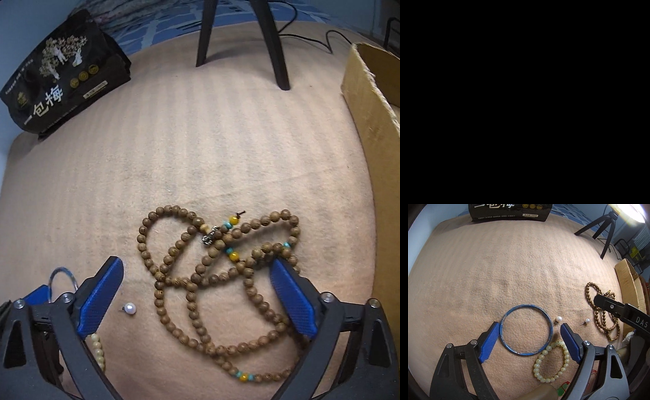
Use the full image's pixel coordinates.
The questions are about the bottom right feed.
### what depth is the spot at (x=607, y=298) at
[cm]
9.9 cm

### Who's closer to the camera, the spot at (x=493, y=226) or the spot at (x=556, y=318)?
the spot at (x=556, y=318)

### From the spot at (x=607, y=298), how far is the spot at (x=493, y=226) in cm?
28.6 cm

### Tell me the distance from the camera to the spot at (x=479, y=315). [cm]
11.0 cm

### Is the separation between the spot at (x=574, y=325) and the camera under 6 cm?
no

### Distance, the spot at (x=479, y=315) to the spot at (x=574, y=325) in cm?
13.8 cm

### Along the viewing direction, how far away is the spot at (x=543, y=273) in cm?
14.6 cm

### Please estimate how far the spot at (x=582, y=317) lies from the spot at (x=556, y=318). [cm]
5.0 cm

